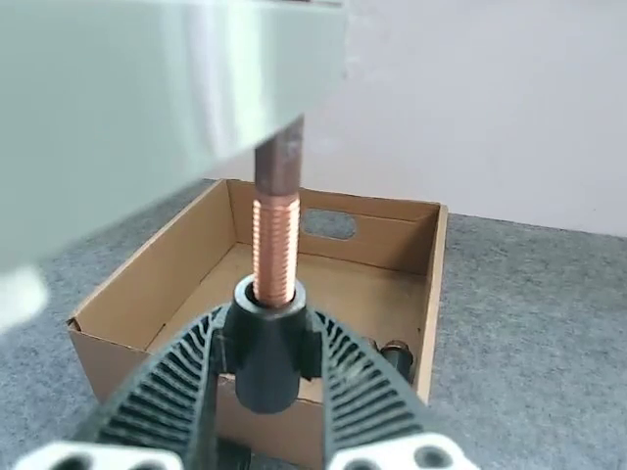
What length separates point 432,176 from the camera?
0.451 meters

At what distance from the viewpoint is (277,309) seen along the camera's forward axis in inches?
4.23

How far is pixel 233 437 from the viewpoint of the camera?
232mm

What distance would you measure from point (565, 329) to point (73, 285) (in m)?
0.393

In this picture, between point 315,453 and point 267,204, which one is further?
point 315,453

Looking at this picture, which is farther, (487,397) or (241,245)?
(241,245)

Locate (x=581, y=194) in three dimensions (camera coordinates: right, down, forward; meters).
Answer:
(0.240, -0.037, 0.409)

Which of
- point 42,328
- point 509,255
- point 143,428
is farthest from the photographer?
point 509,255

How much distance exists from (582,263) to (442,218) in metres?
0.165

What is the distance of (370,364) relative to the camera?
0.320ft

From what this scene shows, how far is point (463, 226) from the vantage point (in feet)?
1.465

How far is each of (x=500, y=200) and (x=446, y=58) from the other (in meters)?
0.147

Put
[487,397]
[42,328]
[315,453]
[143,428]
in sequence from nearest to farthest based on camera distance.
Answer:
[143,428] < [315,453] < [487,397] < [42,328]

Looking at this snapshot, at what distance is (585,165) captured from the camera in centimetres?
39.5

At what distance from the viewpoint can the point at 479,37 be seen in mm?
371

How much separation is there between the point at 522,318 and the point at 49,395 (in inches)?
12.92

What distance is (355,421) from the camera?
3.27 inches

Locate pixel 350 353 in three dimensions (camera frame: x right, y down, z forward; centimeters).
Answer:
(0.7, 2.7, 10.1)

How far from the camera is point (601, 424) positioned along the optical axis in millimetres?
253

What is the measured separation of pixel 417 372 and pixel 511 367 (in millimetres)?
116

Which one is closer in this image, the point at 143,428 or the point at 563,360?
the point at 143,428

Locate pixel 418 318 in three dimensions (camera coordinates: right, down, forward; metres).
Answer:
(0.074, 0.063, 0.332)
